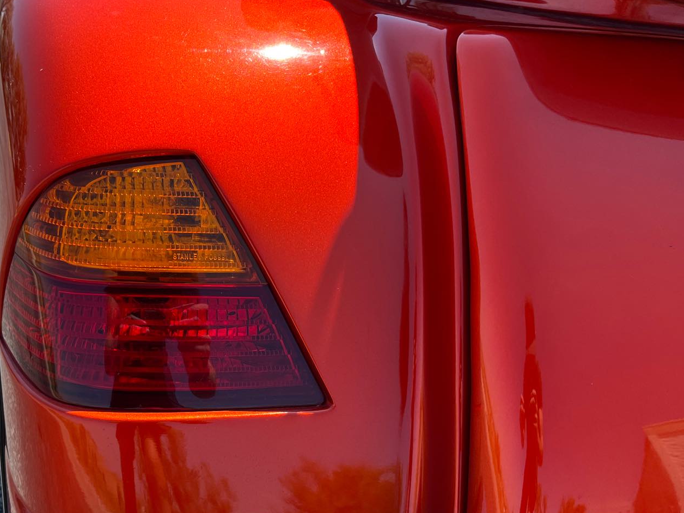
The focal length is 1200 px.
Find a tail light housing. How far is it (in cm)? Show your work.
Position in the image: (147, 299)
Edge pixels: (22, 227), (323, 396)
Apparent span = √((323 − 22)² + (396 − 227)²) = 345 px
Real span ≈ 25.0 cm
Distance = focal length × real span ÷ apparent span = 1200 × 25.0 ÷ 345 = 87.0 cm
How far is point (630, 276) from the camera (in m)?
0.833
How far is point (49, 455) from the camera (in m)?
0.906
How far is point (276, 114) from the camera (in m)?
0.852
